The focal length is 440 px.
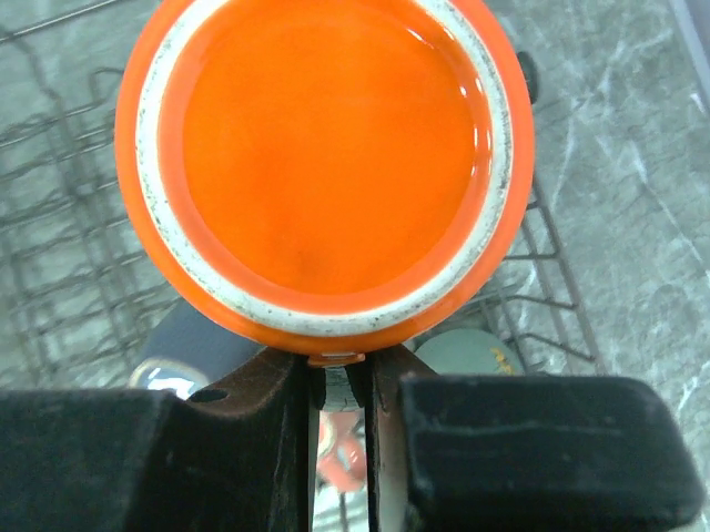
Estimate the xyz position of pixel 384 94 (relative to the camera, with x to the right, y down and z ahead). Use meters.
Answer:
(0.005, -0.038, 0.099)

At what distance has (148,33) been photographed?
0.301 feet

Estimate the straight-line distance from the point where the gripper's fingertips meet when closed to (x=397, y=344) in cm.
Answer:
5.1

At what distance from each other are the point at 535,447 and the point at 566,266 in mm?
317

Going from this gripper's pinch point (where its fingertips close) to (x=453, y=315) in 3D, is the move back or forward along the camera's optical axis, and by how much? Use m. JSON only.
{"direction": "forward", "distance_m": 0.165}

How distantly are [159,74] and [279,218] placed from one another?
39 mm

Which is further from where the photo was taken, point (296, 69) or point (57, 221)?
point (57, 221)

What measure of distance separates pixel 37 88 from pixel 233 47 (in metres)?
0.322

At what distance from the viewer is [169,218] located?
0.303 feet

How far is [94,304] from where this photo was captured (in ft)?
1.060

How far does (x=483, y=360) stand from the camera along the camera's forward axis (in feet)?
0.875

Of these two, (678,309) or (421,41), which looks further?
(678,309)

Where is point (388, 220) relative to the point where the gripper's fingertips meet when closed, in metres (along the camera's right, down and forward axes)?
(0.009, -0.027, -0.049)

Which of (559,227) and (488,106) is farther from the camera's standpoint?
(559,227)

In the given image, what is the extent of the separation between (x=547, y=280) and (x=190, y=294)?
0.925 ft

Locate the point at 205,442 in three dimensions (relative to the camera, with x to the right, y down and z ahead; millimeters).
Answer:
(-11, 13, 31)

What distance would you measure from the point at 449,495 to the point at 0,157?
414mm

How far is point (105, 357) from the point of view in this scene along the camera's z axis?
0.323m

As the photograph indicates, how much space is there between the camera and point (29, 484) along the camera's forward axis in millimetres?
29

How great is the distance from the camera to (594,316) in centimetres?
31.7

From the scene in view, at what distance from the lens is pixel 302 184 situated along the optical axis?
0.329ft

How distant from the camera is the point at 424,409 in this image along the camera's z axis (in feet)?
0.109

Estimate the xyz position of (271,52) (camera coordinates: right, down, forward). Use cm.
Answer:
(-2.1, -4.7, 9.8)

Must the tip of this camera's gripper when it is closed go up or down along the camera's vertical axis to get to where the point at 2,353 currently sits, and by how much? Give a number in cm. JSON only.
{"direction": "down", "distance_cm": 5.1}

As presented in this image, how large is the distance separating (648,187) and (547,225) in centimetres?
7.9
